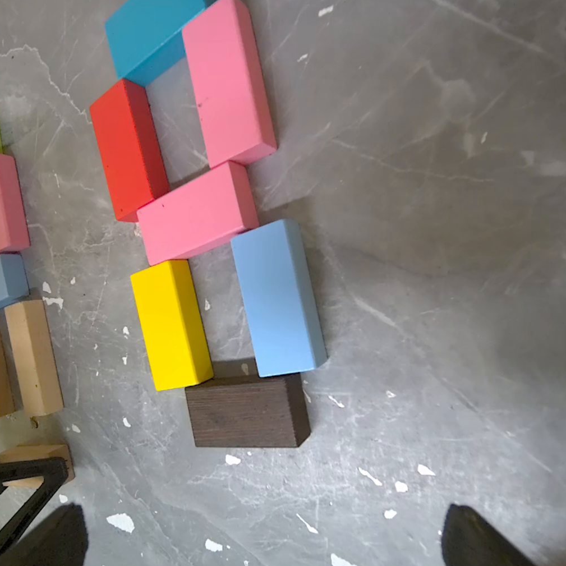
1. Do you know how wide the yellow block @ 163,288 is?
Roughly 0.032m
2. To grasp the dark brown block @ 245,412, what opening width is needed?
Roughly 0.031m
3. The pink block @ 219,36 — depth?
Roughly 0.161m
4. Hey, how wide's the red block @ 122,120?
Roughly 0.032m
